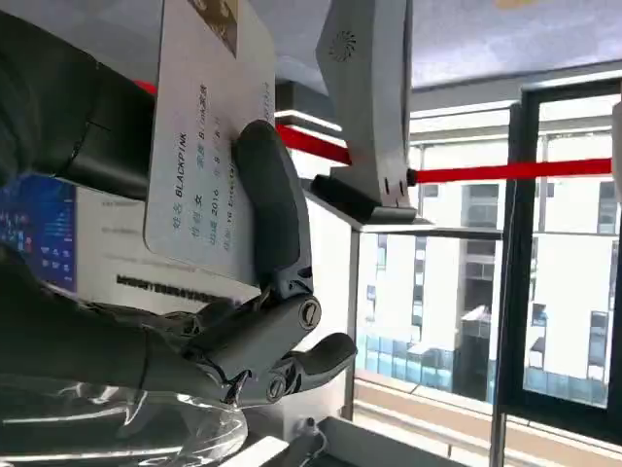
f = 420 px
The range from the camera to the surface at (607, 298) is 3.0m.
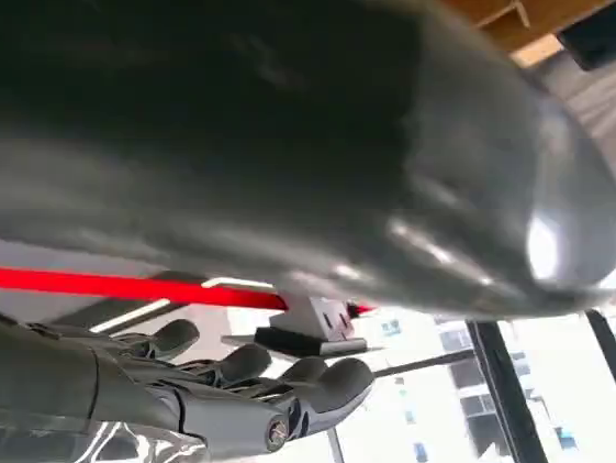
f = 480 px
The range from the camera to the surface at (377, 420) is 3.8m.
